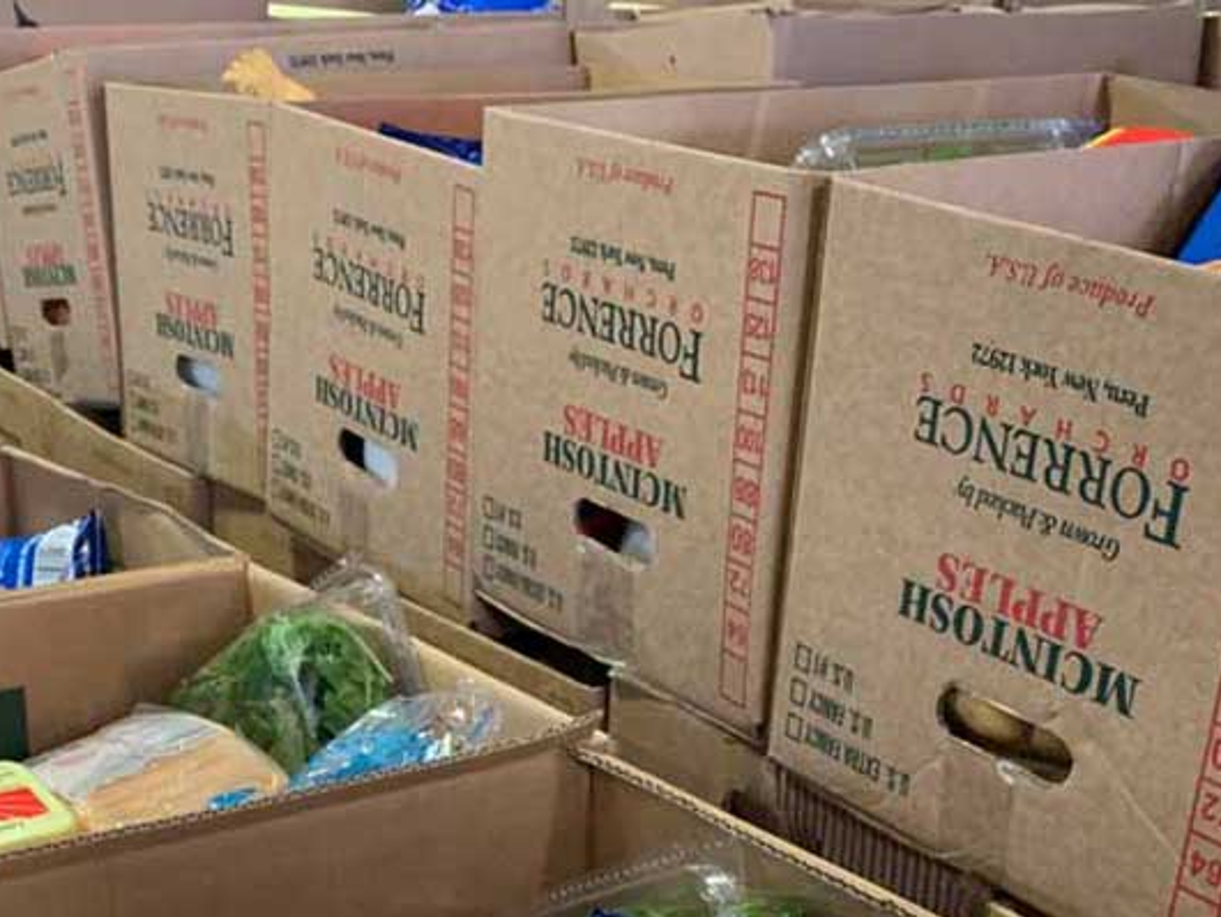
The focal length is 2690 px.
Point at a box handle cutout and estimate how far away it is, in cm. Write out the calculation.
Location: (1005, 736)
Opposite edges: (941, 701), (1072, 770)
Span in pixels = √((1072 − 941)² + (770 − 701)²) = 148 px
True span ≈ 8.9 cm
Depth = focal length × true span / span in pixels = 2690 × 8.9 / 148 = 161.8 cm
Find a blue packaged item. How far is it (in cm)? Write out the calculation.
Location: (404, 736)
Opposite edges: (289, 782), (494, 706)
Span in pixels = √((494 − 289)² + (782 − 706)²) = 219 px
True span ≈ 14.7 cm
Depth = focal length × true span / span in pixels = 2690 × 14.7 / 219 = 180.6 cm
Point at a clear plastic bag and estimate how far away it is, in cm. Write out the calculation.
Location: (943, 141)
Opposite edges: (795, 155), (1104, 127)
Span in pixels = √((1104 − 795)² + (155 − 127)²) = 310 px
True span ≈ 24.0 cm
Depth = focal length × true span / span in pixels = 2690 × 24.0 / 310 = 208.3 cm
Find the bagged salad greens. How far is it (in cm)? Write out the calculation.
Location: (309, 667)
Opposite edges: (213, 720), (404, 618)
Span in pixels = √((404 − 213)² + (720 − 618)²) = 217 px
True span ≈ 15.4 cm
Depth = focal length × true span / span in pixels = 2690 × 15.4 / 217 = 190.9 cm
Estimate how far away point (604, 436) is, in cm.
184.2
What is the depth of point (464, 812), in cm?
168.2
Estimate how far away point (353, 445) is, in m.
2.15
